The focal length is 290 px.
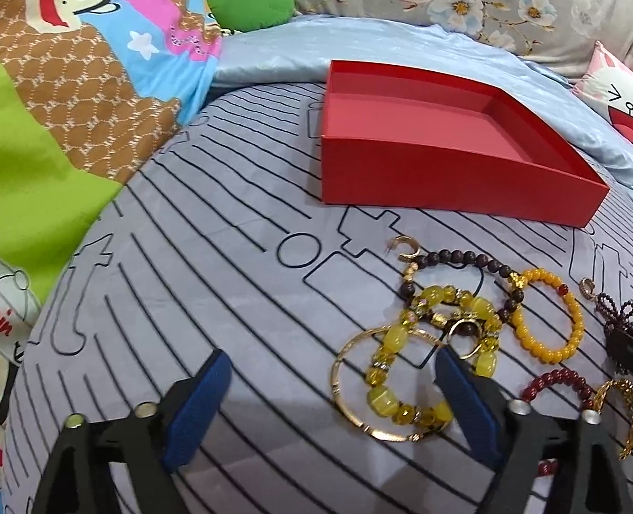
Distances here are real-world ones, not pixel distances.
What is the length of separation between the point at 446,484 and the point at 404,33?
39.85 inches

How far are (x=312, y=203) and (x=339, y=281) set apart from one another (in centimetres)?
6.4

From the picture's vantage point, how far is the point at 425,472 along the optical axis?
87mm

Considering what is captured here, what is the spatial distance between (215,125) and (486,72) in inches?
20.27

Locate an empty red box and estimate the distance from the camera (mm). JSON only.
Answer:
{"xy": [427, 154], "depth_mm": 148}

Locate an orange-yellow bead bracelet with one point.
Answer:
(548, 317)

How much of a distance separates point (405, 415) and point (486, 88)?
1.323 feet

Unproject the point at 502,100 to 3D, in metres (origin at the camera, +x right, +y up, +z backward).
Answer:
(0.248, 0.217, -0.285)

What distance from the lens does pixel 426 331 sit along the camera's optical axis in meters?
0.130

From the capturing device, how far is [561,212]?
164 mm

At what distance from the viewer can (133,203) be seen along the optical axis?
195mm

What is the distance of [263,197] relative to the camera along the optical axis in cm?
19.3

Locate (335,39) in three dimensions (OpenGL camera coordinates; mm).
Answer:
(33, 461, -478)

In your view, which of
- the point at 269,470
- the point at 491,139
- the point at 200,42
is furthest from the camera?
the point at 200,42

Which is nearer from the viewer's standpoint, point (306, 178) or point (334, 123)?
point (306, 178)

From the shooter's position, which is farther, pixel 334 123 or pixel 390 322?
pixel 334 123

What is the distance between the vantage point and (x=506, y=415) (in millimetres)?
59

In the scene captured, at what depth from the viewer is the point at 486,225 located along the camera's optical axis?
6.83 inches

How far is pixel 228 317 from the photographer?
0.445 feet

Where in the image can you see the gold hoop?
(336,379)

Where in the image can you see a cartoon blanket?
(50, 107)
